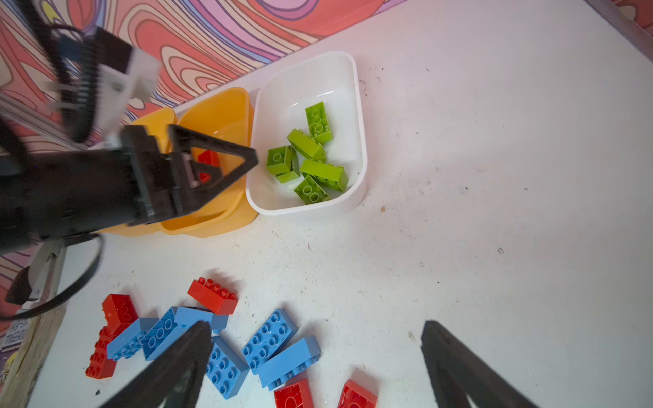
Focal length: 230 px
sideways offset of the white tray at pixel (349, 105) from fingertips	6.4 cm right
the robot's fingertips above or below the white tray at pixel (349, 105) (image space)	below
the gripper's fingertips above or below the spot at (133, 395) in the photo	above
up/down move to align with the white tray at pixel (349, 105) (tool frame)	5.1 cm up
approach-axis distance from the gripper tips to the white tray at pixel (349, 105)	34.4 cm
